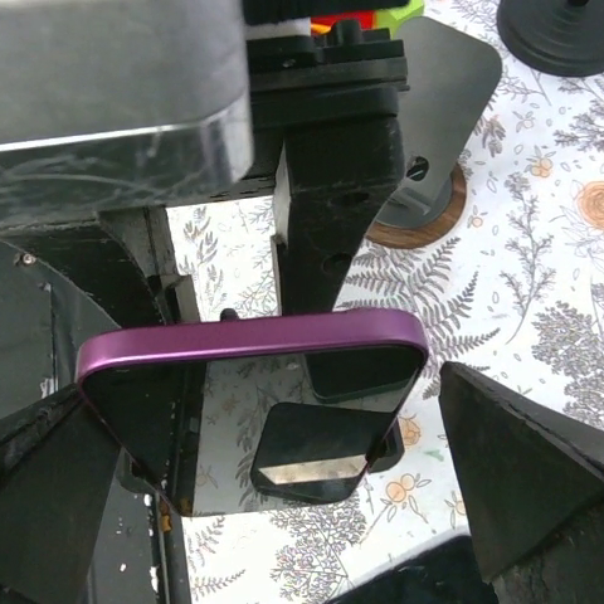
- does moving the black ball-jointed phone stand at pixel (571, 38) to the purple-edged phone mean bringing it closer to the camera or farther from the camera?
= closer
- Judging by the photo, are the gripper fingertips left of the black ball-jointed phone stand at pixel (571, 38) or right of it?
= left
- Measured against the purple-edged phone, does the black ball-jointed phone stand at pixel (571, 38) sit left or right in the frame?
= right
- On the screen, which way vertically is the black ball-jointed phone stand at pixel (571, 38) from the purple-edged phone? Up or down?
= up
